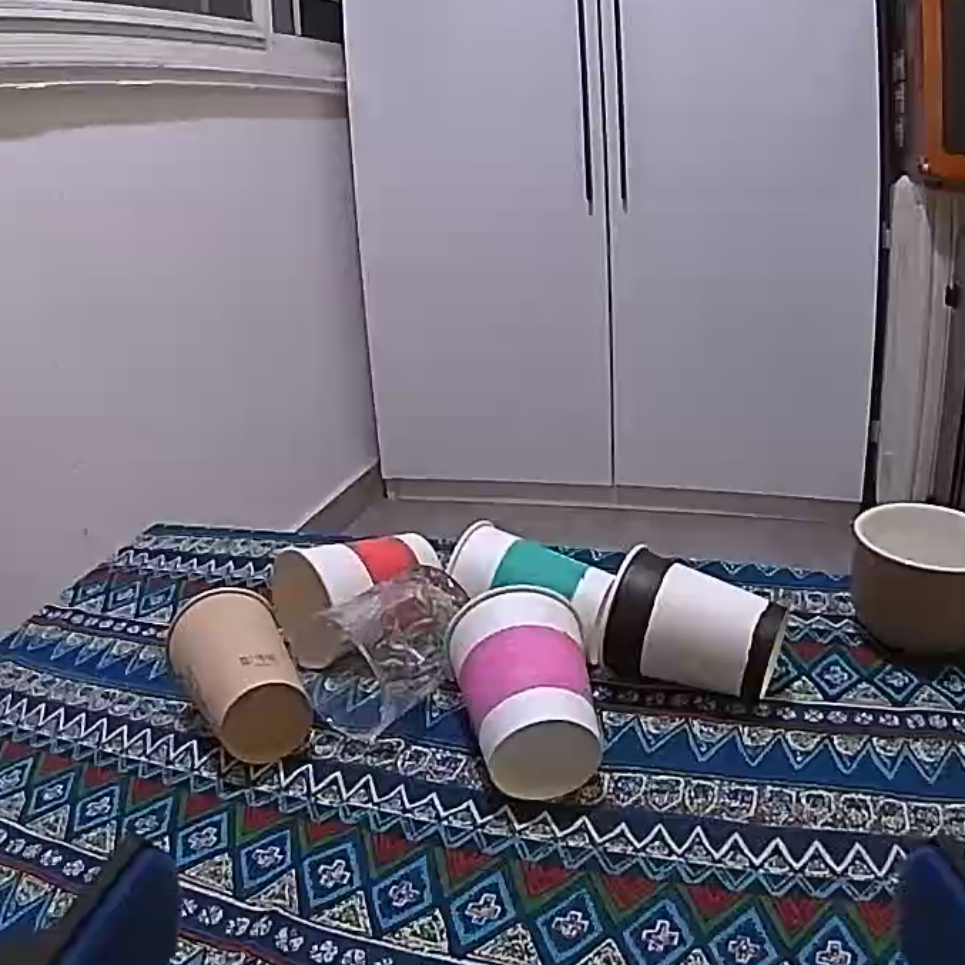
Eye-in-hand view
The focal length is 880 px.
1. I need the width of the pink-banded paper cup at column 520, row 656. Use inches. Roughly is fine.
2
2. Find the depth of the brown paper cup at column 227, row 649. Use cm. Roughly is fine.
44
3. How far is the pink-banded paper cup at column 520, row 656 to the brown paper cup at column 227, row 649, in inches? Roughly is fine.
6
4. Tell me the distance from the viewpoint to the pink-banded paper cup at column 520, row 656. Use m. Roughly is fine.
0.42
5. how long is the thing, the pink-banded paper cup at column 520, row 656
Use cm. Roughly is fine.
11
